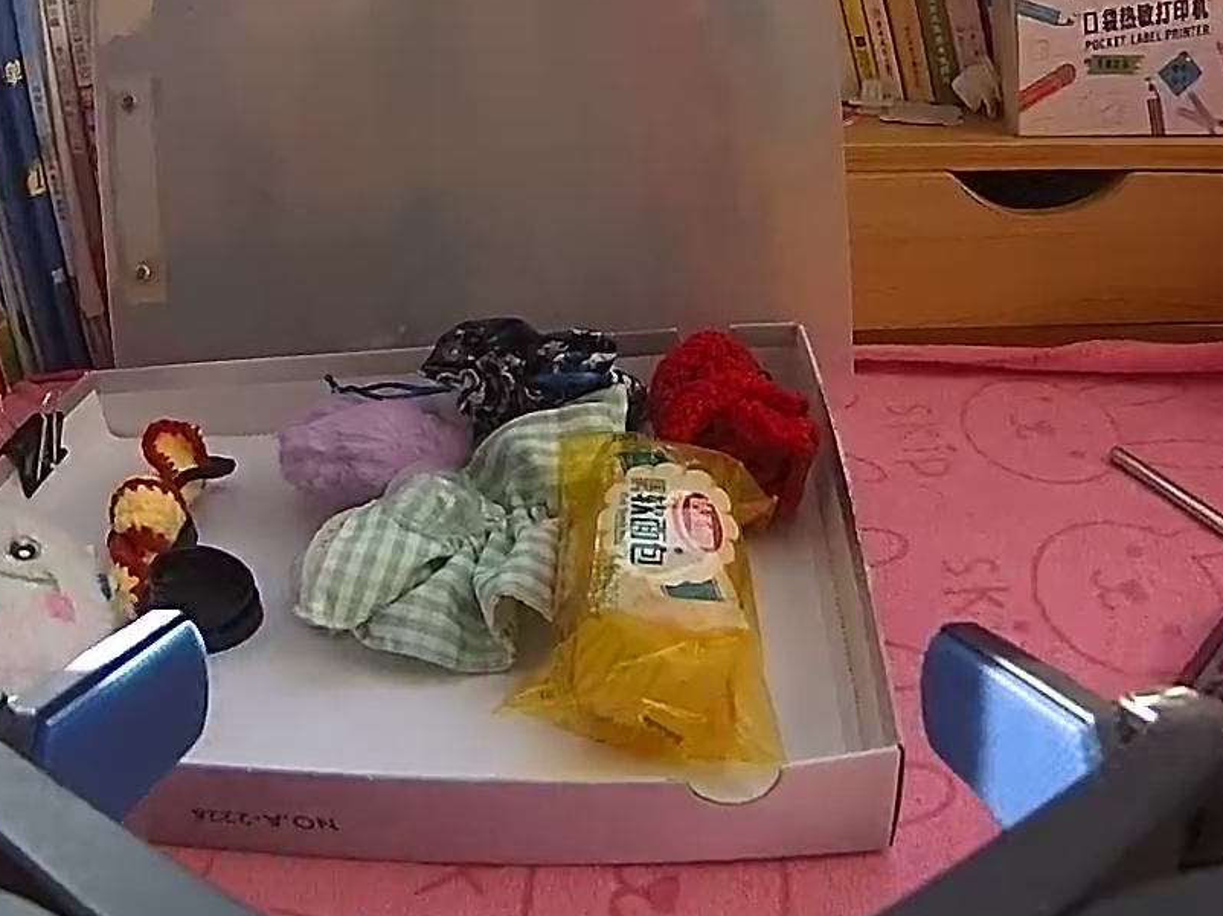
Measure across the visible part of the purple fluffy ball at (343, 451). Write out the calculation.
Physical size: about 6.1 cm
Edges: (282, 474), (453, 410)
Size in pixels = sqrt((453 - 282)^2 + (474 - 410)^2) = 183 px
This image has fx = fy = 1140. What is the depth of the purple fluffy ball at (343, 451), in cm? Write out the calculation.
Depth = focal length * physical size / size in pixels = 1140 * 6.1 / 183 = 38.0 cm
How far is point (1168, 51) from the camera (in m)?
0.413
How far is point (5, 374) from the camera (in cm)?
52.6
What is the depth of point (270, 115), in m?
0.456
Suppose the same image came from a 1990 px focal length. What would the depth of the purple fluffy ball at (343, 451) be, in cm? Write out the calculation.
Depth = focal length * physical size / size in pixels = 1990 * 6.1 / 183 = 66.3 cm
